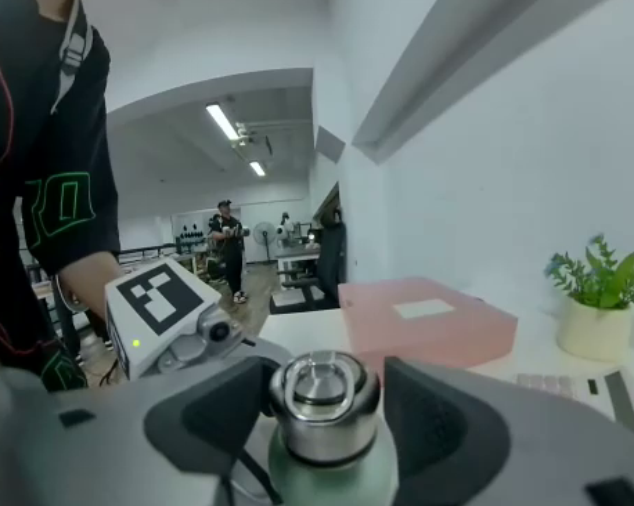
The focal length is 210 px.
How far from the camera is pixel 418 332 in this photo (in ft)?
0.82

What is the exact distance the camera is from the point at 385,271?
1.23 meters

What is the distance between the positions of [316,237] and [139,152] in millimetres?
4107

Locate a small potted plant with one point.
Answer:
(602,289)

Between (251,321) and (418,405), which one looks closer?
(418,405)

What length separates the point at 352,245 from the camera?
1.32 meters

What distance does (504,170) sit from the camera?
0.39 meters

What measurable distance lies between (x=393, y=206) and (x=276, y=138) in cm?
373.7

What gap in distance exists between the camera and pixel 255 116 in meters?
3.09

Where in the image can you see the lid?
(319, 398)

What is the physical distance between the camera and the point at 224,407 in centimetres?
6.5

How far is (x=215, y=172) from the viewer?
4377mm

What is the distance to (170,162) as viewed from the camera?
4.08 metres

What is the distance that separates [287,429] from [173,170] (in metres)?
5.64

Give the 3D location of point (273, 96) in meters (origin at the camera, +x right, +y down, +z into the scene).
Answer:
(-0.644, -2.307, 2.627)

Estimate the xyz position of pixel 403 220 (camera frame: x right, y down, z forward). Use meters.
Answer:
(0.425, -0.161, 0.977)

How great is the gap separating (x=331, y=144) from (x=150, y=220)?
15.854ft

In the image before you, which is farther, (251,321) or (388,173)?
(251,321)

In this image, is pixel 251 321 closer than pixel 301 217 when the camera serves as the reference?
Yes
